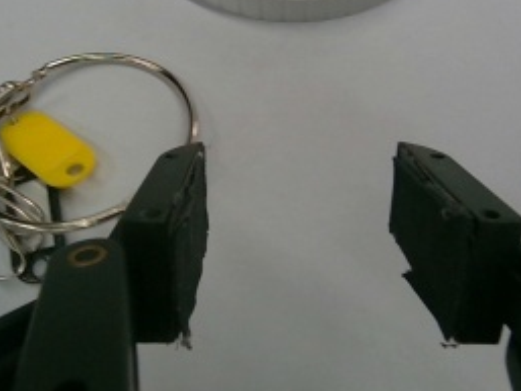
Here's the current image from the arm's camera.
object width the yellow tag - 2.2 cm
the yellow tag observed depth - 17.8 cm
